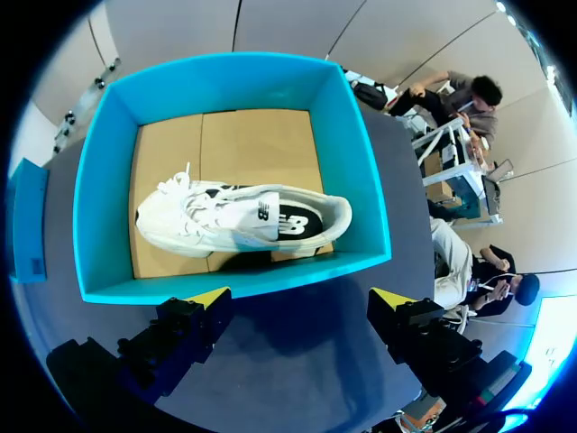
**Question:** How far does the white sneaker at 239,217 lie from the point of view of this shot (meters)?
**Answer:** Approximately 0.192 meters

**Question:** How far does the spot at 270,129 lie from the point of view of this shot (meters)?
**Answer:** Approximately 0.317 meters

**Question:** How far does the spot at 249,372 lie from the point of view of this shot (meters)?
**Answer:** Approximately 0.257 meters

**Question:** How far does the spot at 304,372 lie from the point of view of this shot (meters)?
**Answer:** Approximately 0.286 meters

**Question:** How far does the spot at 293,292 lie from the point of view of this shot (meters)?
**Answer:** Approximately 0.301 meters

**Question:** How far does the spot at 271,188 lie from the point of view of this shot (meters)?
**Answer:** Approximately 0.209 meters

